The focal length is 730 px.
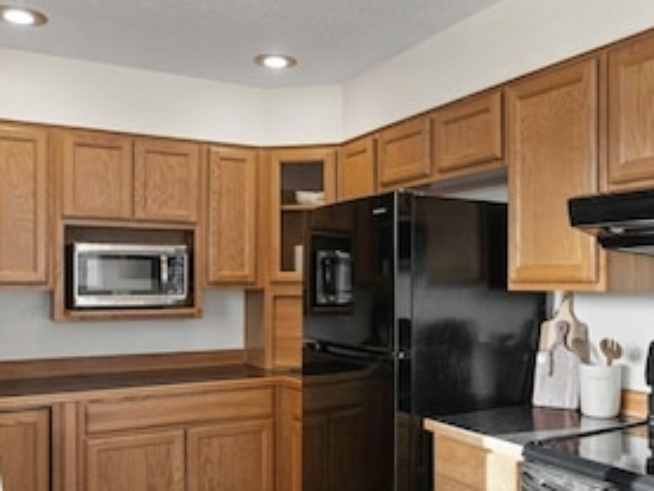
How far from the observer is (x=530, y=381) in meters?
2.70

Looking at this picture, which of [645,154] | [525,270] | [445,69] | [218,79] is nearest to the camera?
[645,154]

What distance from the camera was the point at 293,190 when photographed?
13.1ft

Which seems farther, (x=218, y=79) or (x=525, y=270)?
(x=218, y=79)

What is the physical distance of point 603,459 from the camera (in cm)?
186

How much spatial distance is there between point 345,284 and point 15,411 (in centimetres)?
153

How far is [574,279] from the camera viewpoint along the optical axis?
2314mm

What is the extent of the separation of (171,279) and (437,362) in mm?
1684

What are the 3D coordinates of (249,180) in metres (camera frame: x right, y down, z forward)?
(-0.40, -0.34, 3.95)

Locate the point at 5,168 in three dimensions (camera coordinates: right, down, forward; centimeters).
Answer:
(-143, -34, 345)

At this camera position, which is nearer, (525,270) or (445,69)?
(525,270)

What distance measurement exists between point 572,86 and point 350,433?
1509 millimetres

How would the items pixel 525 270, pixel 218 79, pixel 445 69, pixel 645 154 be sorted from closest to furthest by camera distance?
1. pixel 645 154
2. pixel 525 270
3. pixel 445 69
4. pixel 218 79

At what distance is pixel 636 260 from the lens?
2286 millimetres

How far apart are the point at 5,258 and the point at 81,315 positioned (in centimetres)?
41

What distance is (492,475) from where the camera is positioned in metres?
2.20

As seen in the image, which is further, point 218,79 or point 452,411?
point 218,79

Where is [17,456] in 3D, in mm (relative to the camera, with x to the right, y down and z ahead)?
(-1292, 898, 3161)

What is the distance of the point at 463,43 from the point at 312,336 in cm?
136

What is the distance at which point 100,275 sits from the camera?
11.8ft

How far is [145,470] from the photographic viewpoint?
3378mm

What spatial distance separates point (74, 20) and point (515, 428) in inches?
93.6

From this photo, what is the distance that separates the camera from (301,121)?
13.2 feet
